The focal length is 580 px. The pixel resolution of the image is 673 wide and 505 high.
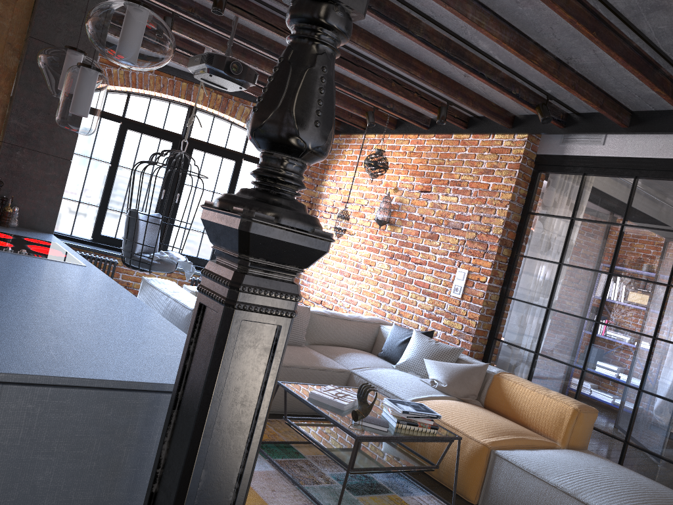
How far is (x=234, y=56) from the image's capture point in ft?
16.7

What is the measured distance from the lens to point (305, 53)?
3.55ft

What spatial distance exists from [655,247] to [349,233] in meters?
3.26

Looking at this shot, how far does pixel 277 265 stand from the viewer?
1.08 metres

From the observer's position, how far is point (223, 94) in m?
6.85

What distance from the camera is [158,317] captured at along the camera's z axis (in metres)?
2.07

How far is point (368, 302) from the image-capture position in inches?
242

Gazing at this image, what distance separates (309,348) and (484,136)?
248 centimetres

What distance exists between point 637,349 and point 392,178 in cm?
301

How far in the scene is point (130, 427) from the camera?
1.31 m

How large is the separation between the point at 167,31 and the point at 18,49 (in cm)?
192

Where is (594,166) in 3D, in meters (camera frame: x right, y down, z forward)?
(2.03, -0.71, 4.60)

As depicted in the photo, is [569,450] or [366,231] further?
[366,231]

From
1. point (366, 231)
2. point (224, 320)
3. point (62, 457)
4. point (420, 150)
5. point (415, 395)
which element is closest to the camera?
point (224, 320)

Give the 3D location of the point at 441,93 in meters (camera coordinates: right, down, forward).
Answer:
(0.82, -1.27, 4.55)

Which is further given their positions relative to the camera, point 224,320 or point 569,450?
point 569,450

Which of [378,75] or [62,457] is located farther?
[378,75]

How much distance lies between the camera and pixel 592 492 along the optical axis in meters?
2.95

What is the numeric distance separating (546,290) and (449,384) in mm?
1221

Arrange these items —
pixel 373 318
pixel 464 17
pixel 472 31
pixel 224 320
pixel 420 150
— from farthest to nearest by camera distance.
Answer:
pixel 420 150
pixel 373 318
pixel 472 31
pixel 464 17
pixel 224 320

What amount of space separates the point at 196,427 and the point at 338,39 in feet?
2.52

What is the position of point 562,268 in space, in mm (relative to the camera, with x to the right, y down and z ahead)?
(1811, 99, 4676)

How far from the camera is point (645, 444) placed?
394cm
